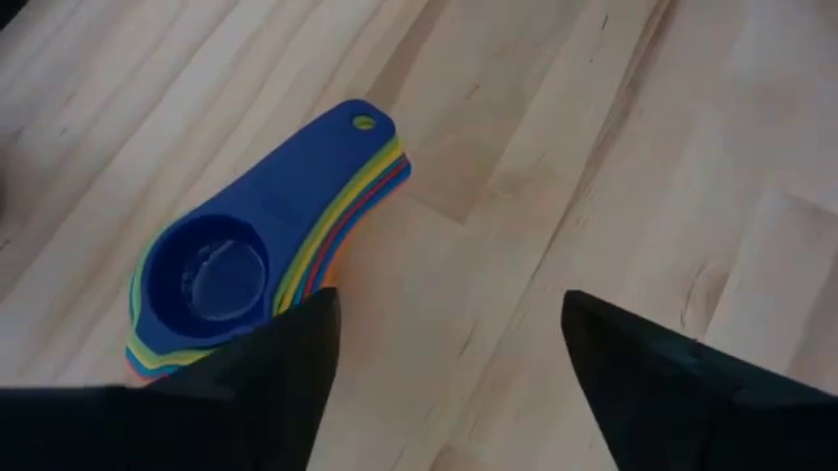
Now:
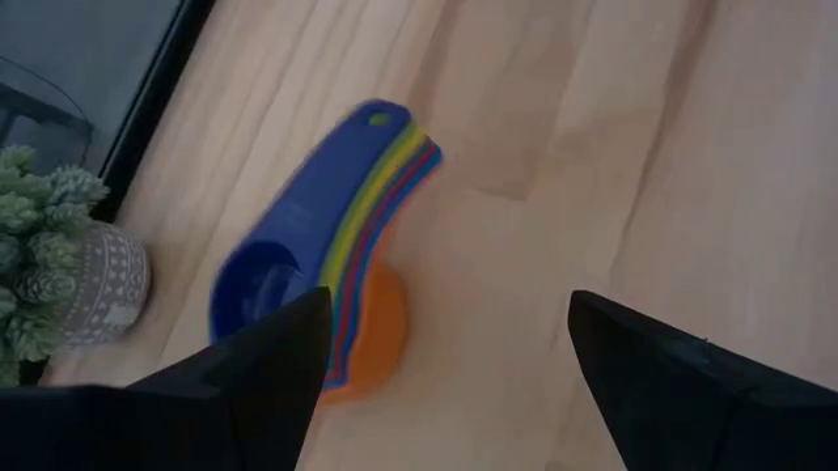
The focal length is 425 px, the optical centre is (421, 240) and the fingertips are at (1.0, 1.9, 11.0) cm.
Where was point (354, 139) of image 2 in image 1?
[336, 136]
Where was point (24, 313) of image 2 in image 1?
out of view
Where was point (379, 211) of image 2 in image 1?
[350, 214]
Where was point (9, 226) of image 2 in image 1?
out of view
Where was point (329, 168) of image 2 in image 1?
[309, 158]
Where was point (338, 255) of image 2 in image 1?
[310, 249]
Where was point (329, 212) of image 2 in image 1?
[306, 204]
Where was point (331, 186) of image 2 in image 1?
[311, 178]
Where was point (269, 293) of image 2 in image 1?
[211, 267]
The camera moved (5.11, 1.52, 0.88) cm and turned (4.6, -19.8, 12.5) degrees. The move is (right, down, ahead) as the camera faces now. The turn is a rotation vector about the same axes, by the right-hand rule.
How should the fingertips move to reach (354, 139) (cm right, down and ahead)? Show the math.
In image 1: (336, 136)
Lens distortion: small
With the camera's turn undone = (336, 136) rotated by (-4.6, 19.8, -12.5) degrees = (467, 177)
Disparity in x = 467 − 354 = 113 px
Pixels from centre = 467 − 421 = 46 px
Depth = (focal length × move right − pixels from centre × move ahead) / disparity = (425 × 5.11 − 46 × 0.88) / 113 = (2171.75 − 40.48) / 113 = 2131.27 / 113 = 18.9 cm
Right of the camera = (x − centre x) × depth / focal length = (354 − 421) × 18.9 / 425 = -3.0 cm
Down from the camera = (y − centre y) × depth / focal length = (139 − 240) × 18.9 / 425 = -4.5 cm
From the fingertips = (right, down, depth) − fingertips = (-3.0, -4.5, 18.9) − (1.0, 1.9, 11.0) = (-4.0, -6.4, 7.9) cm
Between the fingers? no
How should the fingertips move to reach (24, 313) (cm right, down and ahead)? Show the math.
In image 1: out of view, so can't triangulate
Estimated depth ≈ 23.3 cm
Right of the camera ≈ -22.1 cm
Down from the camera ≈ 4.1 cm
From the fingertips = (right, down, depth) − fingertips = (-22.1, 4.1, 23.3) − (1.0, 1.9, 11.0) = (-23.1, 2.2, 12.3) cm
Between the fingers? no
